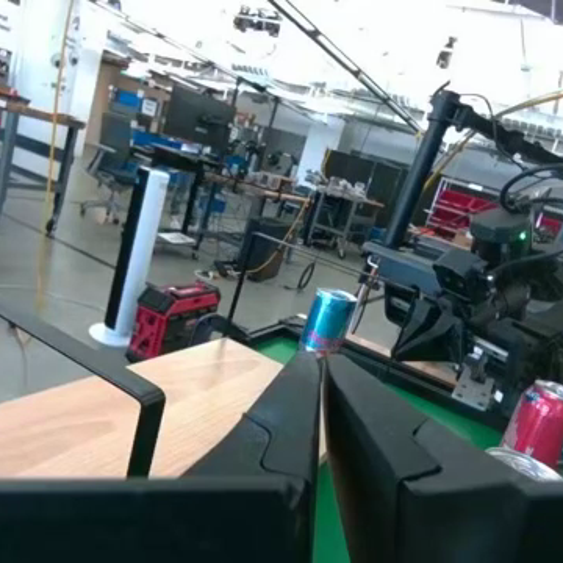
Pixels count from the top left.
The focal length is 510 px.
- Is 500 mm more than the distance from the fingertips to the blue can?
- Yes.
